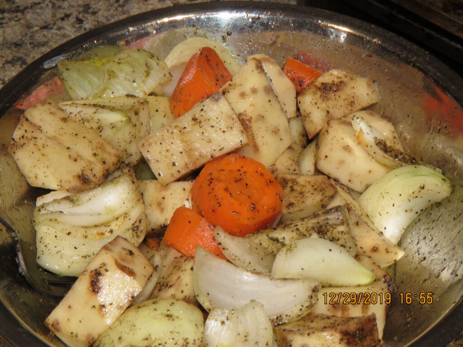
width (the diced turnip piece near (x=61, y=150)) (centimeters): 3
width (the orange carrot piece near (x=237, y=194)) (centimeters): 4
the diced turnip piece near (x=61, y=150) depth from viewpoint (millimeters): 296
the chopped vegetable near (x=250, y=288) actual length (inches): 2
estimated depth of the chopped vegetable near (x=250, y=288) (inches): 10
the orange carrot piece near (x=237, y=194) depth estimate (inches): 11
